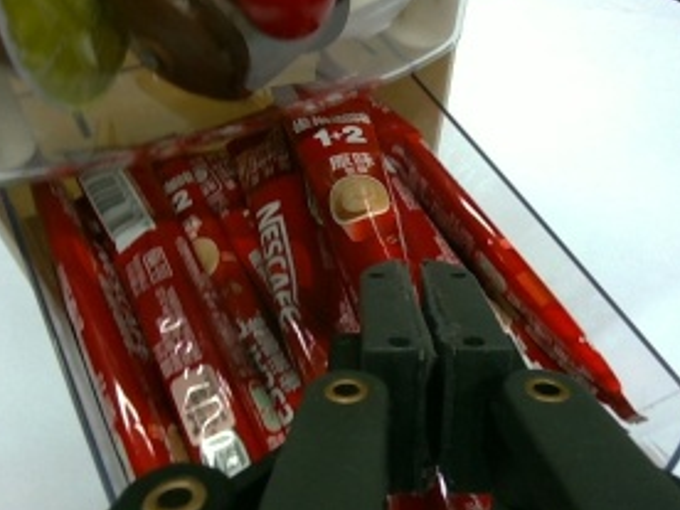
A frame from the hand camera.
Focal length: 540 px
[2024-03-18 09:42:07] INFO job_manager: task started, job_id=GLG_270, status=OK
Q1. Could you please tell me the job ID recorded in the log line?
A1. The job ID is GLG_270.

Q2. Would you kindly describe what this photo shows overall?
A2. A dark gripper is positioned over a clear container filled with slim red packets, at least one of which is printed with the word NESCAFE. Above it, part of another clear container is visible, with rounded green, dark brown and red items.

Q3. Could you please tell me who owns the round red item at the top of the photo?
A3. I'm sorry, but I can't tell who owns it from the photo.

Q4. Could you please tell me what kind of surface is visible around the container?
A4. A plain white surface.

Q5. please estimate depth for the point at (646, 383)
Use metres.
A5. about 0.189 m

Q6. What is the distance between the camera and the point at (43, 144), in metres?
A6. about 0.114 m

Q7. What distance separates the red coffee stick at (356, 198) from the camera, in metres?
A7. about 0.135 m

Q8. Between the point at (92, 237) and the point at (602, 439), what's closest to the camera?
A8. the point at (602, 439)

